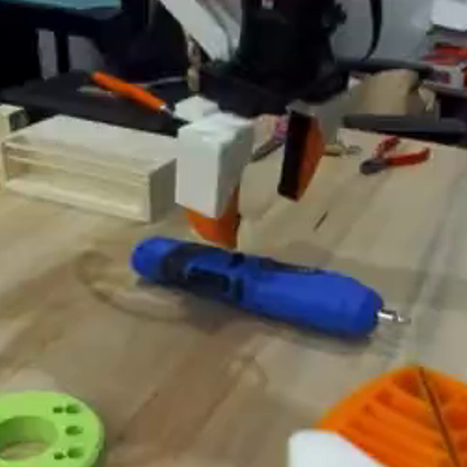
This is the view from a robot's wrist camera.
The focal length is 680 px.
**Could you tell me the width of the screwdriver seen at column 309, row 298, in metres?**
approximately 0.043 metres

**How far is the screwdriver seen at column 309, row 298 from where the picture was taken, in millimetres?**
approximately 496 millimetres

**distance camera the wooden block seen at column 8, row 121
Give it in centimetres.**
approximately 75.8 centimetres

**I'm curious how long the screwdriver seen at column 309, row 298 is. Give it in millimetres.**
approximately 227 millimetres

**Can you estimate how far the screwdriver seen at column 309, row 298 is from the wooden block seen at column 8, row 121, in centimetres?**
approximately 46.3 centimetres

